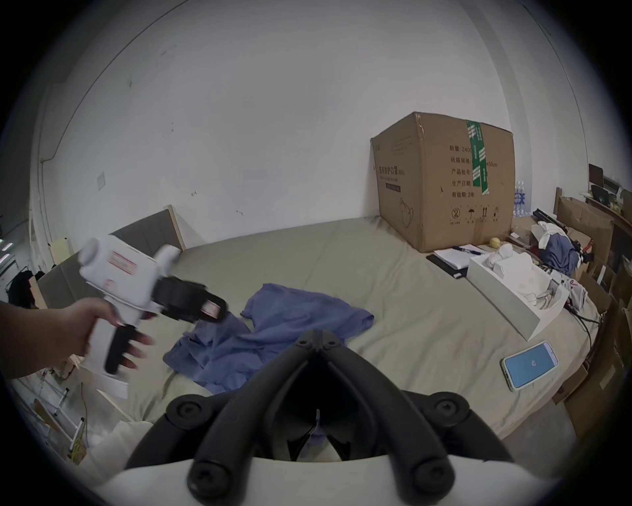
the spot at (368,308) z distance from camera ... 16.6 inches
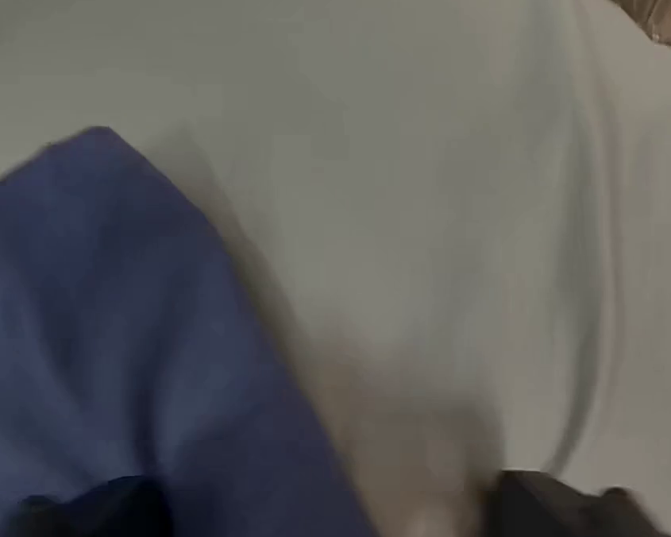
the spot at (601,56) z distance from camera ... 6.2 inches
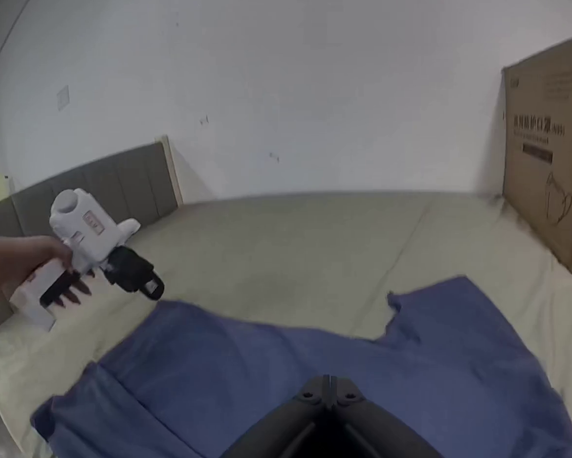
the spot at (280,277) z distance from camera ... 21.0 inches
